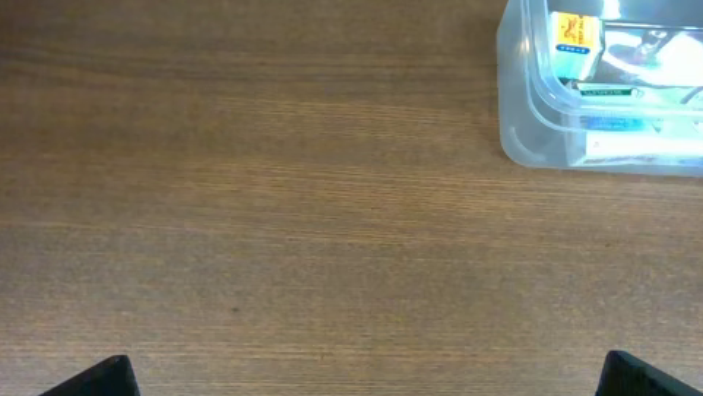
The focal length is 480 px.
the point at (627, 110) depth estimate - 21cm
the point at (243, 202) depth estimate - 30cm
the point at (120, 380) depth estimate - 9cm
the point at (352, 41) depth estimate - 34cm
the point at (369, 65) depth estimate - 33cm
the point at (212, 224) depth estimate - 30cm
